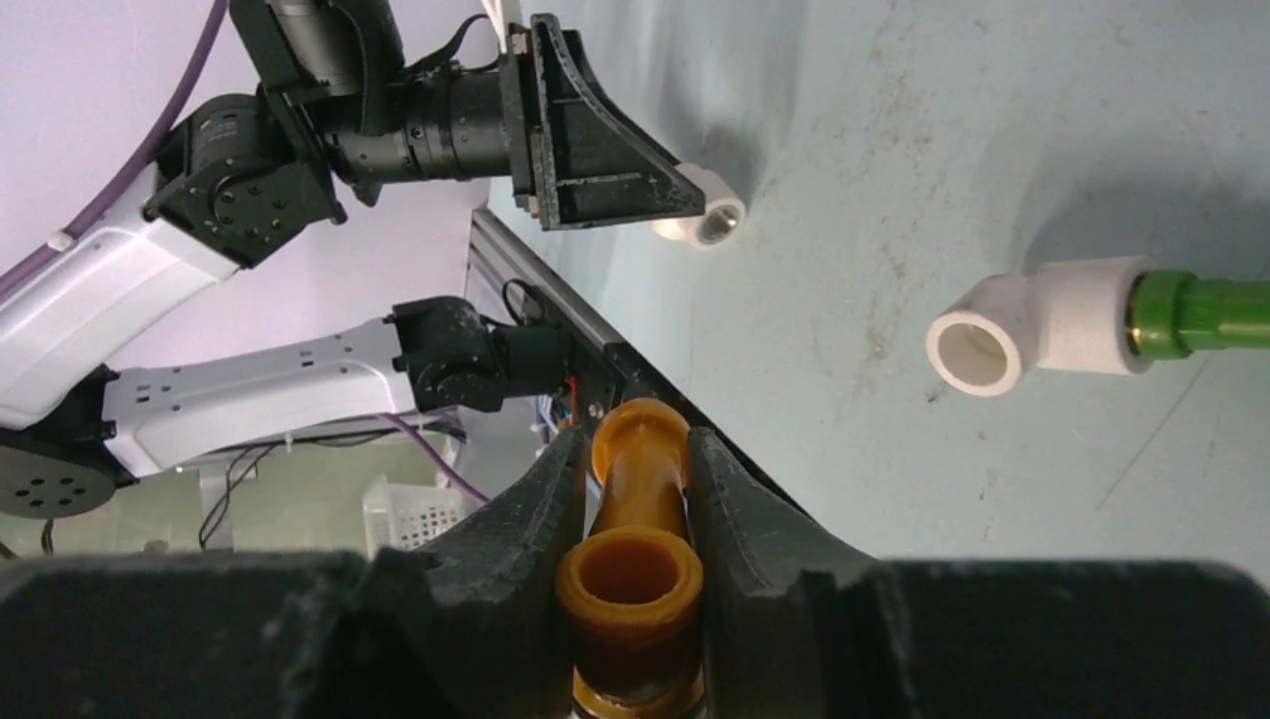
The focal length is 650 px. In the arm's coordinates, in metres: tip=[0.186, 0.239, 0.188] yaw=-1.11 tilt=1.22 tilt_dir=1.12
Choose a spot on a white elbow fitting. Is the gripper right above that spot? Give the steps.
White elbow fitting: pixel (1034, 321)
Spot straight below the gripper: (646, 436)
Gap right in the image ≈ 0.013 m
Gap up in the image ≈ 0.026 m
Image right, in the arm's axes = (cos(yaw), sin(yaw)) = (cos(-1.11), sin(-1.11)) = (0.445, -0.896)
Image up, in the arm's axes = (-sin(yaw), cos(yaw)) = (0.896, 0.445)
Move = gap right * image right + gap up * image up = 0.013 * (0.445, -0.896) + 0.026 * (0.896, 0.445) = (0.029, 0.000) m
Goal = tip + move = (0.186, 0.239) + (0.029, 0.000) = (0.215, 0.239) m
Distance to move = sqrt(0.029^2 + 0.000^2) = 0.029 m
Lined up (within 0.02 m)? 0.029 >= 0.02, so no
